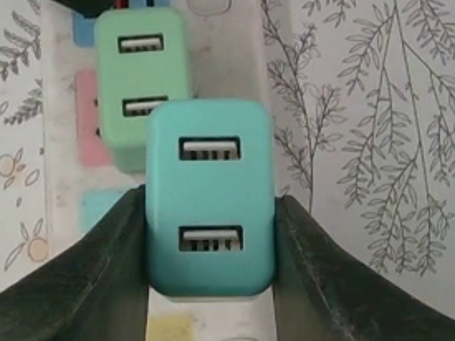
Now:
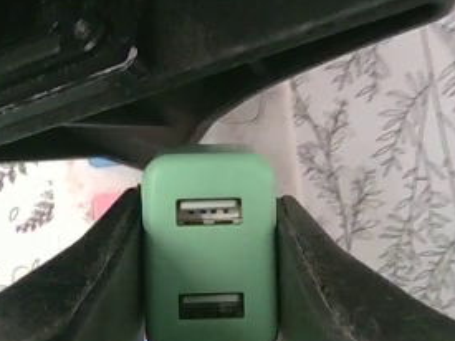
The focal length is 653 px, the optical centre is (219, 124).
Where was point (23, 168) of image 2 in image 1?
[15, 67]
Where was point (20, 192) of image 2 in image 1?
[10, 89]
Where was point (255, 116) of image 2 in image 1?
[221, 15]
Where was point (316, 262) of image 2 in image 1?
on the gripper
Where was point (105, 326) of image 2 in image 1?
on the gripper
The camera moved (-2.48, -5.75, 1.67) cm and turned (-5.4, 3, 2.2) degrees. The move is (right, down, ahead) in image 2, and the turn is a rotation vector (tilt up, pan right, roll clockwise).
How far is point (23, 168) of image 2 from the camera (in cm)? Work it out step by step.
Match in image 1: (15, 67)
Lens distortion: small
Corrected for the turn = (15, 67) rotated by (5.4, -3, -2.2) degrees = (-29, 12)
Shift in y = 12 - 168 = -156 px
Pixels from centre = 12 - 124 = -112 px
Depth = (focal length · move down - pixels from centre · move ahead) / shift = (653 · (-5.75) - (-112) · 1.67) / (-156) = (-3754.75 - (-187.04)) / (-156) = -3567.71 / (-156) = 22.9 cm
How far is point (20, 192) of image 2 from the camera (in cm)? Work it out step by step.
Match in image 1: (10, 89)
Lens distortion: small
Corrected for the turn = (10, 89) rotated by (5.4, -3, -2.2) degrees = (-33, 35)
Shift in y = 35 - 192 = -157 px
Pixels from centre = 35 - 124 = -89 px
Depth = (focal length · move down - pixels from centre · move ahead) / shift = (653 · (-5.75) - (-89) · 1.67) / (-157) = (-3754.75 - (-148.63)) / (-157) = -3606.12 / (-157) = 23.0 cm
